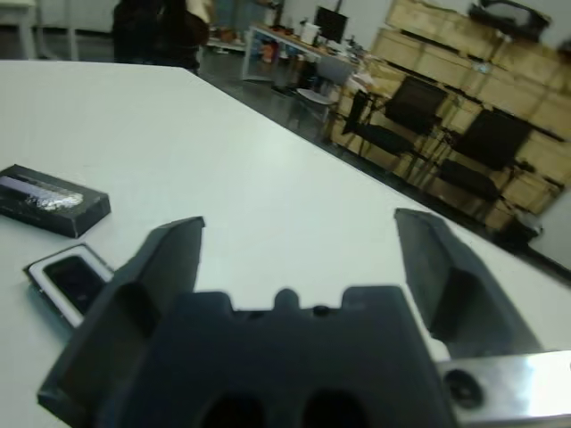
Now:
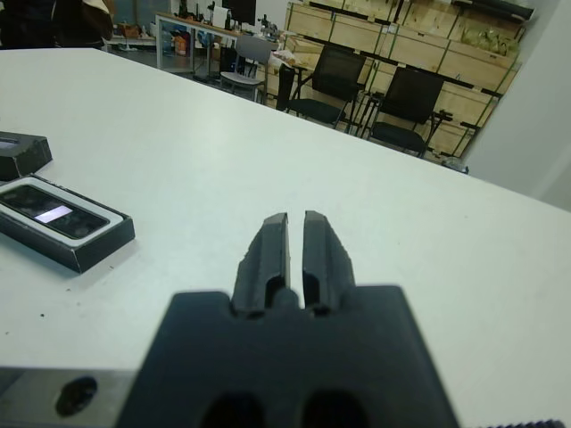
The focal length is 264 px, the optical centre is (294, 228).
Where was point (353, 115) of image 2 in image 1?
[423, 149]
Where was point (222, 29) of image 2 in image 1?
[309, 46]
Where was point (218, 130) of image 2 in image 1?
[273, 186]
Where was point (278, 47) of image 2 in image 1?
[359, 70]
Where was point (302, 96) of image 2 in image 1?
[372, 122]
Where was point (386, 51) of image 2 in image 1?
[474, 89]
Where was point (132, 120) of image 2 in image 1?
[197, 167]
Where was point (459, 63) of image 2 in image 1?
[553, 114]
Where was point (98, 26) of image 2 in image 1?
[197, 32]
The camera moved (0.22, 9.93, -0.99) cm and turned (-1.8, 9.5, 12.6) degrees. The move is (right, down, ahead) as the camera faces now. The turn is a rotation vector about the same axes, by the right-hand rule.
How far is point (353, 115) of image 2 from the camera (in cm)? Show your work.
In image 1: (423, 149)
Lens distortion: small
Without the rotation = (423, 149) rotated by (1.8, -9.5, -12.6) degrees = (354, 124)
Disparity in y = 124 - 115 = 9 px, too small to triangulate
Depth ≈ 285.2 cm
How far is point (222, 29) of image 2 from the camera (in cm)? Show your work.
In image 1: (309, 46)
Lens distortion: small
Without the rotation = (309, 46) rotated by (1.8, -9.5, -12.6) degrees = (222, 36)
Disparity in y = 36 - 29 = 7 px, too small to triangulate
Depth ≈ 322.0 cm
